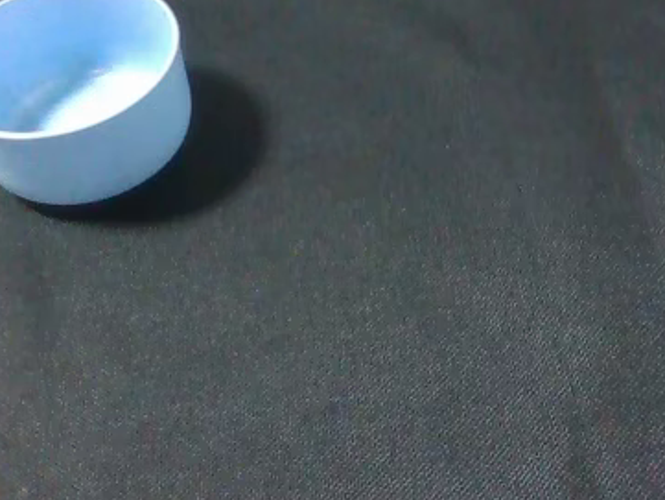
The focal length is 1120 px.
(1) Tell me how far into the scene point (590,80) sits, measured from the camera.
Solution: 54.9 centimeters
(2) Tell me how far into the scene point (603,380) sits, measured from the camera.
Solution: 43.6 centimeters
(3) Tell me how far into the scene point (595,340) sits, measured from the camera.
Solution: 44.8 centimeters
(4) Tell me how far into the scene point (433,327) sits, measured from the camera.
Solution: 46.2 centimeters
